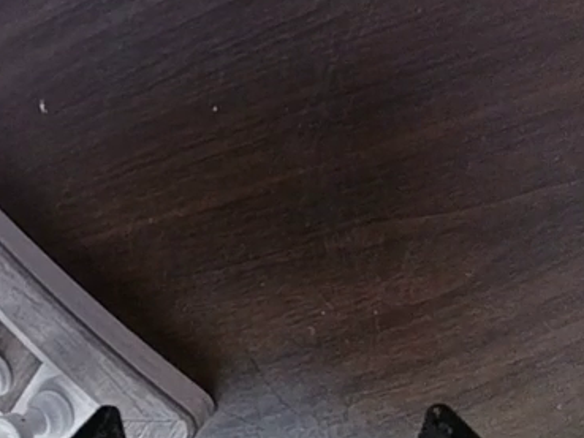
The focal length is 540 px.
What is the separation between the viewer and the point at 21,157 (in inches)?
7.92

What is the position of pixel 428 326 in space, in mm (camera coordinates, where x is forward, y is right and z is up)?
(178, 46, -37)

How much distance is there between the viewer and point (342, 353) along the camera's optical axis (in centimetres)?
18.2

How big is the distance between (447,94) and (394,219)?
0.047m

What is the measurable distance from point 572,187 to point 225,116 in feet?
0.417

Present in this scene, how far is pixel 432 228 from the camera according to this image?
0.179m

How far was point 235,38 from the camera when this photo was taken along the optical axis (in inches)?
7.50

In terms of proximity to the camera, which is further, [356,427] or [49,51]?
[49,51]

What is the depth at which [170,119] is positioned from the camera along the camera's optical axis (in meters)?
0.193

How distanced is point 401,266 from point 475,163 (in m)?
0.043

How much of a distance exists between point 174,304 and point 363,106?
0.097 m

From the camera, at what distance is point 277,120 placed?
187 millimetres

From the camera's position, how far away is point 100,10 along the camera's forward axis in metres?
0.199

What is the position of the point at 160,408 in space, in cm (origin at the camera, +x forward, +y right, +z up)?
(16.4, -4.1, -6.2)

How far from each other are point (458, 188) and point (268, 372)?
91mm

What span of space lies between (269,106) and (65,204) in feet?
0.290

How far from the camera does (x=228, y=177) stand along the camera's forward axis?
0.189 m

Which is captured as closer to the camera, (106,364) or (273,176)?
(106,364)

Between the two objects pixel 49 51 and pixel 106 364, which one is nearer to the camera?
pixel 106 364

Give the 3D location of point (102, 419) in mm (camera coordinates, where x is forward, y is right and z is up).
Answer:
(88, -33, -37)

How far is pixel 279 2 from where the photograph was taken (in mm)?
189
